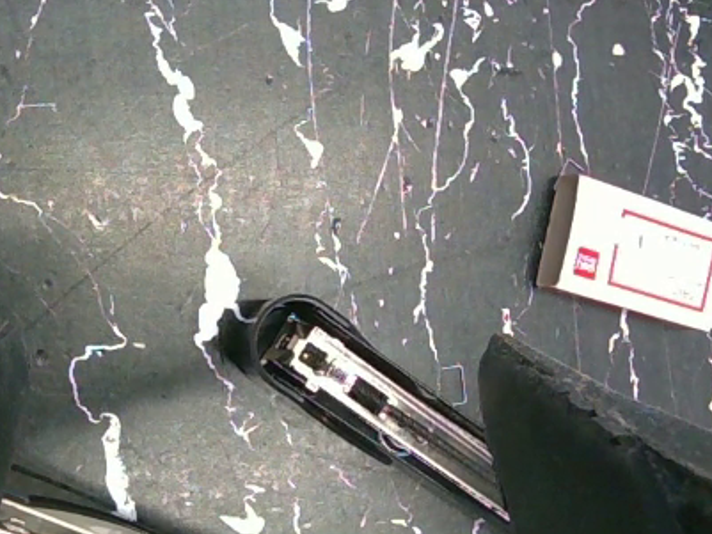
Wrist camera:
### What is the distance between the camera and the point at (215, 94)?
224 mm

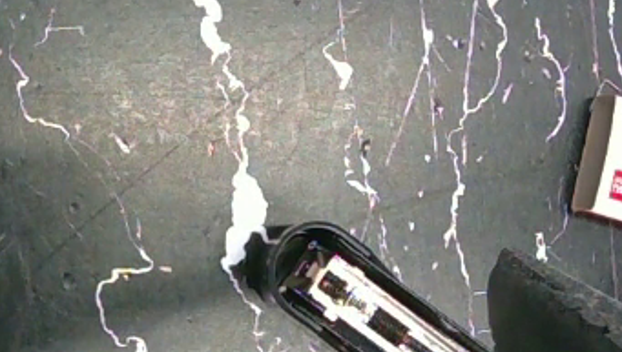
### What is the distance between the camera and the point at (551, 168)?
265 mm

